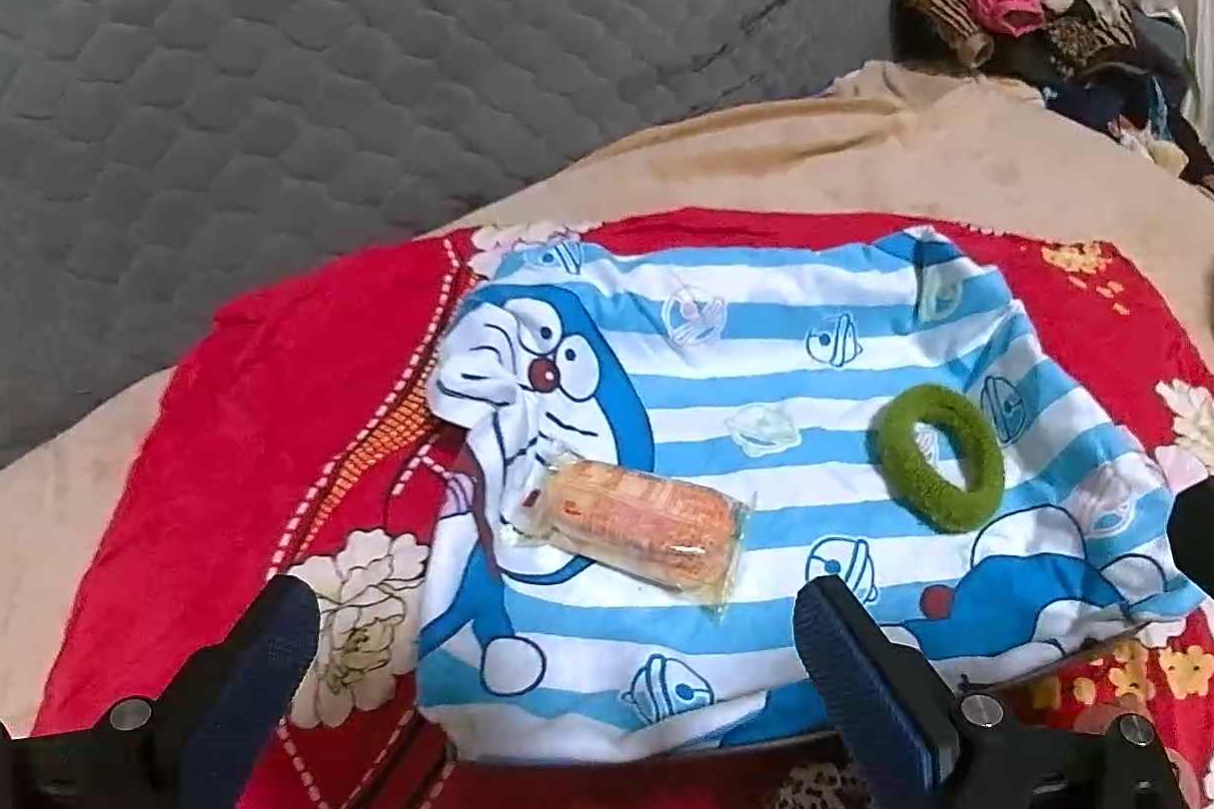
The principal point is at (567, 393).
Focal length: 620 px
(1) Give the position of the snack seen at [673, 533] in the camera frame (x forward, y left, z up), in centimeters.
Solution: 24.0, -4.4, -5.1
